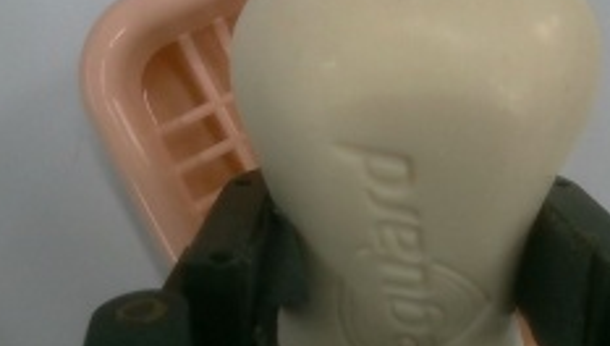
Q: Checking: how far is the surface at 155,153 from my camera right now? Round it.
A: approx. 12 cm
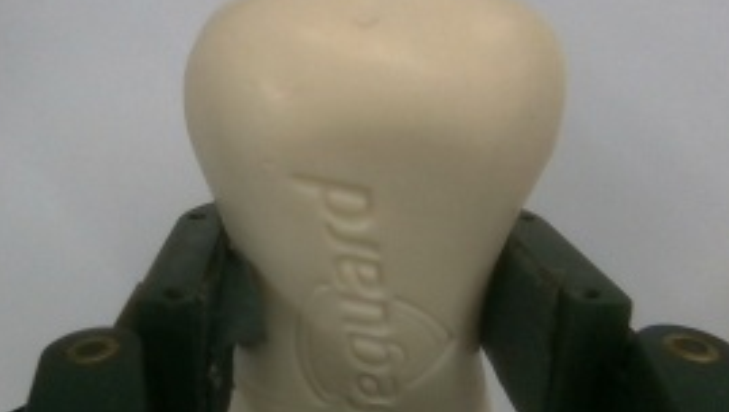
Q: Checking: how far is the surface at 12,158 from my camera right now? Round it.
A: approx. 17 cm
